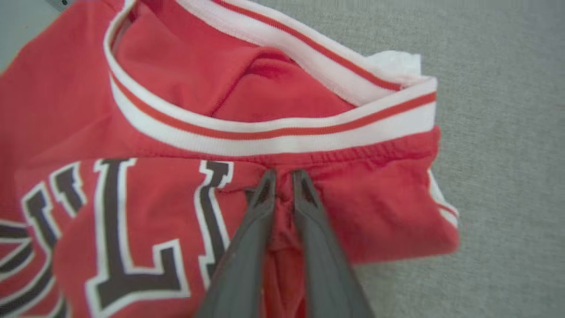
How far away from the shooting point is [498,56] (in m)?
0.10

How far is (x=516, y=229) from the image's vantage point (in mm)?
85

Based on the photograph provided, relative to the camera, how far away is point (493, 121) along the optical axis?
10.0 centimetres

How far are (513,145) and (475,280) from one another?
64 millimetres

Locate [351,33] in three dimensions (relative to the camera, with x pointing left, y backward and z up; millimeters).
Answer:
(-40, -118, 66)

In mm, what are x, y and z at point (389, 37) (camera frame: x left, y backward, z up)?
(-59, -113, 62)

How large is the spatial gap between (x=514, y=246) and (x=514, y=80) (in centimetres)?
8.1

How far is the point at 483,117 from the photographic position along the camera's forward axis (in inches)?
3.98

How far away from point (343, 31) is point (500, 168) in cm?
10.4

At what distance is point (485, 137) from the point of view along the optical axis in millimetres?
99

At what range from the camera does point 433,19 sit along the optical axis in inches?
4.40

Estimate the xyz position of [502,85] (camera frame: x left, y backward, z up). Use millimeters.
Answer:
(-114, -103, 34)

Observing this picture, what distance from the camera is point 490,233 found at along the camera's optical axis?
3.46 inches

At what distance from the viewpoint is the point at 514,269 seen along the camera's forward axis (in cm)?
8.2

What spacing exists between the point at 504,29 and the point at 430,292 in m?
0.14

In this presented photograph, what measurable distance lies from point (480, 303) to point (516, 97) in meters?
0.10

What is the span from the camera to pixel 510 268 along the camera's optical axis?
82 mm
